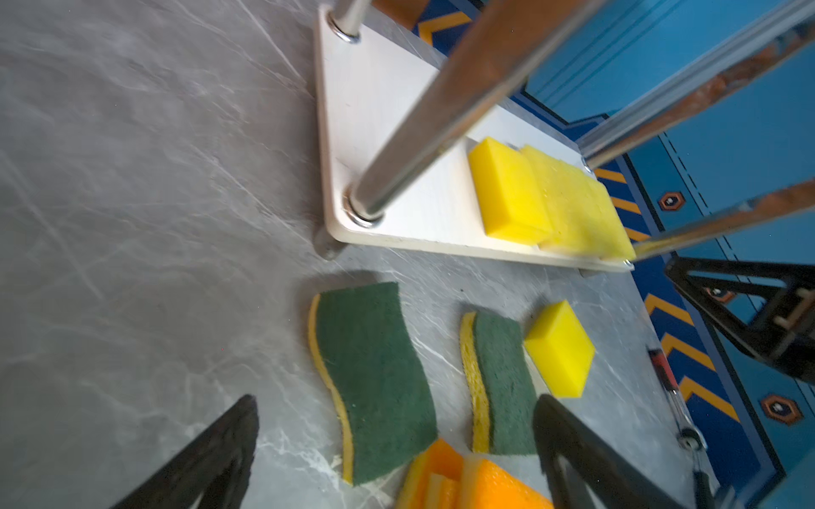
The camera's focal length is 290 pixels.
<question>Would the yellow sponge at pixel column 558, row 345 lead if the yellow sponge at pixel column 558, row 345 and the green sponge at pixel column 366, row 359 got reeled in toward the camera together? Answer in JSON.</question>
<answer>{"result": "no"}</answer>
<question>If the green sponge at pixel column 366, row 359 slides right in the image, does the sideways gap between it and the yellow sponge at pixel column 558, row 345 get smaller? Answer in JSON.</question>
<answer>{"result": "yes"}</answer>
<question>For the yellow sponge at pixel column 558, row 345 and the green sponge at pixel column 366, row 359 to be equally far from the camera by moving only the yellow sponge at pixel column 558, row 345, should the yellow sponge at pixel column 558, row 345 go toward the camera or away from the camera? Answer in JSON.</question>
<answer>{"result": "toward the camera"}</answer>
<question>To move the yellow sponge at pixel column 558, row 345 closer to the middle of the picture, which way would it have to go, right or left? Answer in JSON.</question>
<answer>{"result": "left"}</answer>
